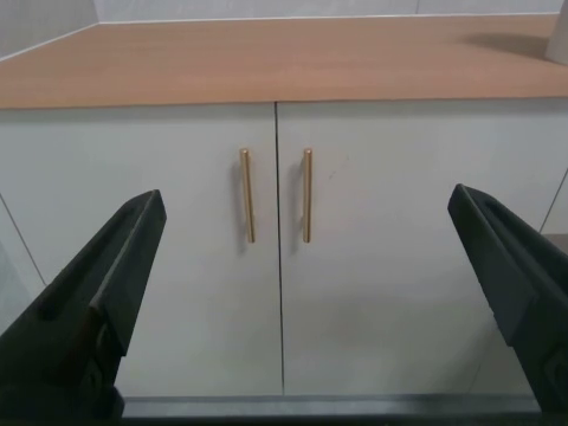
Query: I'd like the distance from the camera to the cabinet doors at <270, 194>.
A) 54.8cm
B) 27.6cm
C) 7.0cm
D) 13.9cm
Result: A
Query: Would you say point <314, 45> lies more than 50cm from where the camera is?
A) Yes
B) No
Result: A
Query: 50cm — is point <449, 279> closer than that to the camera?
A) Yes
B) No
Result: B
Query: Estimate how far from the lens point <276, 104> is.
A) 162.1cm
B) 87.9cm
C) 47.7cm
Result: C
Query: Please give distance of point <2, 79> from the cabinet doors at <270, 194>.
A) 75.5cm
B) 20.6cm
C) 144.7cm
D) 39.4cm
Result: D
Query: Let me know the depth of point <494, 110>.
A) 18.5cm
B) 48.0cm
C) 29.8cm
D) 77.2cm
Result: B
